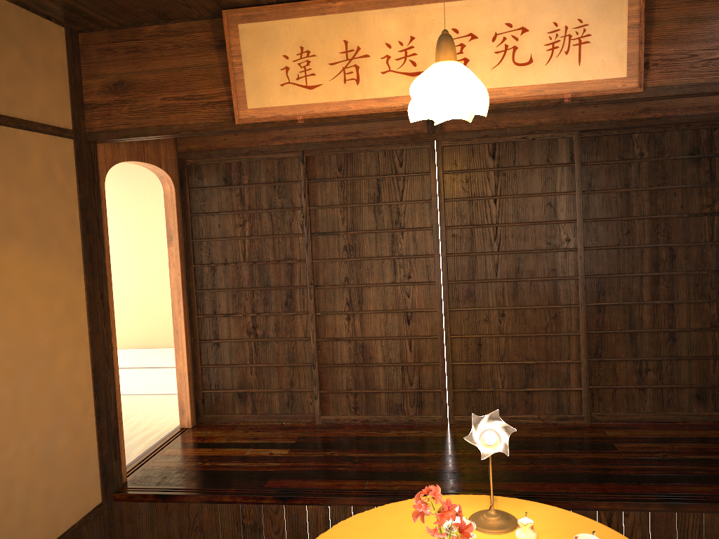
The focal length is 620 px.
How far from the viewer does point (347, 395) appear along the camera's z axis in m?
4.54

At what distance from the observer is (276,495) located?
11.2 ft

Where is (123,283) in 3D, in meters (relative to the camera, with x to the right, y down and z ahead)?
(-2.99, 0.40, 7.87)

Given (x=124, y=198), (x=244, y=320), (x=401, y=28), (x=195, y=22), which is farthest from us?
(x=124, y=198)

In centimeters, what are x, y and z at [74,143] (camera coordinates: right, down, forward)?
(-154, -58, 335)

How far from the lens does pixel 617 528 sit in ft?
10.3

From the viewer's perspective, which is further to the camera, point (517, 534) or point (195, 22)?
point (195, 22)

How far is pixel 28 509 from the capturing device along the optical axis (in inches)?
113

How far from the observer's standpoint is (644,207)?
4186 millimetres

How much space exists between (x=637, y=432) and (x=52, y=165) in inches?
152

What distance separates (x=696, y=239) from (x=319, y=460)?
2865 mm

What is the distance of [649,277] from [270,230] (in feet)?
8.75

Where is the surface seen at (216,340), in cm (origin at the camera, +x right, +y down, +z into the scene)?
(-108, 67, 469)

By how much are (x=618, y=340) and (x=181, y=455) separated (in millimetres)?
3042

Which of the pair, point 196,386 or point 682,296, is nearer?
point 682,296

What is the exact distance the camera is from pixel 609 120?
4.13 m

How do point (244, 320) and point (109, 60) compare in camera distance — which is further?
point (244, 320)

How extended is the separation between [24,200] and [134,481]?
1.80 m

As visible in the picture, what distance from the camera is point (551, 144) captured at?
4.21 m

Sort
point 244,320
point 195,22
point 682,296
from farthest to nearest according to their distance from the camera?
point 244,320
point 682,296
point 195,22

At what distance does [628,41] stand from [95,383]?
3265mm

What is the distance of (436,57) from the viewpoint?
2.00m

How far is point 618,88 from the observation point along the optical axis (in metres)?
3.00
